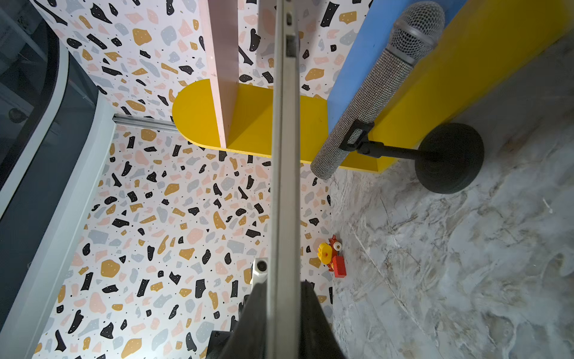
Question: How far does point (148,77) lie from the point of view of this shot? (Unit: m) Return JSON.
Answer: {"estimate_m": 0.681}

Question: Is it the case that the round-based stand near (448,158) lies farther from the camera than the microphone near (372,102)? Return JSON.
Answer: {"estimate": true}

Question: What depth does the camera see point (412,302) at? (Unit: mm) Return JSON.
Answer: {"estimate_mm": 385}

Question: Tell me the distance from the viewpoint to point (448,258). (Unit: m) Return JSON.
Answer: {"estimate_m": 0.325}

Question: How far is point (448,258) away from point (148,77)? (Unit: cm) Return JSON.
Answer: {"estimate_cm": 91.9}

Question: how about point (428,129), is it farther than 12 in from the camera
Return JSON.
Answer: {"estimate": true}

